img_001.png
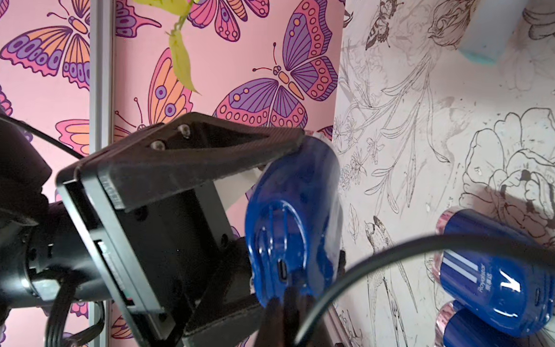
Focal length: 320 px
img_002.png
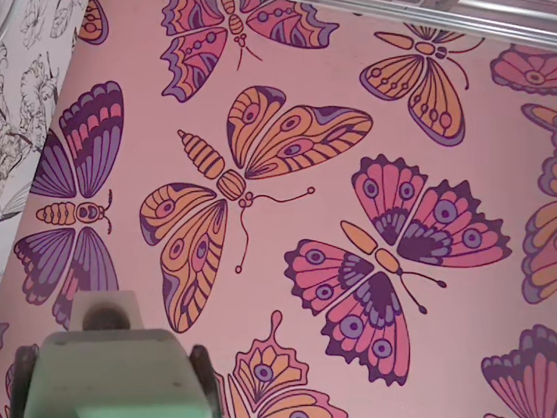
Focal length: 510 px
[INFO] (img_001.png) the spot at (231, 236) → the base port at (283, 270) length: 9.9 cm
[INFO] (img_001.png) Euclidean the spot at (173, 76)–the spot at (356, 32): 32.9 cm
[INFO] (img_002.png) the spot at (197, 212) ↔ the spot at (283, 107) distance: 16.3 cm
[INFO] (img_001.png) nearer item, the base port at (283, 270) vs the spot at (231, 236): the base port at (283, 270)
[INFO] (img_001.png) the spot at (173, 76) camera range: 57.1 cm
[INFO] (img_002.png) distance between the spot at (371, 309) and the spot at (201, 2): 41.4 cm
